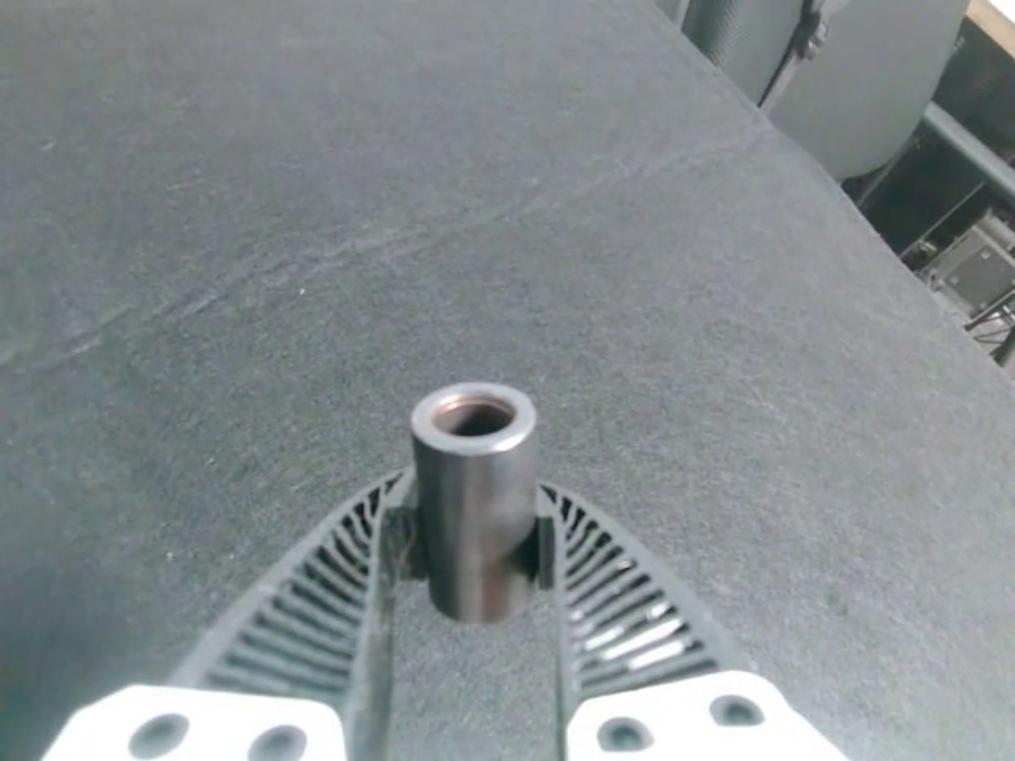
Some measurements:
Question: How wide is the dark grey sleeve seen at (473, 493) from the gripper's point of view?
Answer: About 2 centimeters.

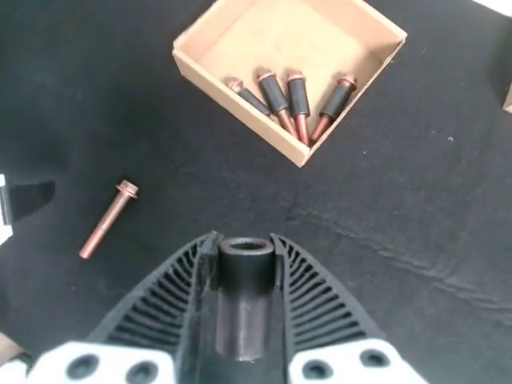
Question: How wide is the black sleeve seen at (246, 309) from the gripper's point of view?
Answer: About 2 centimeters.

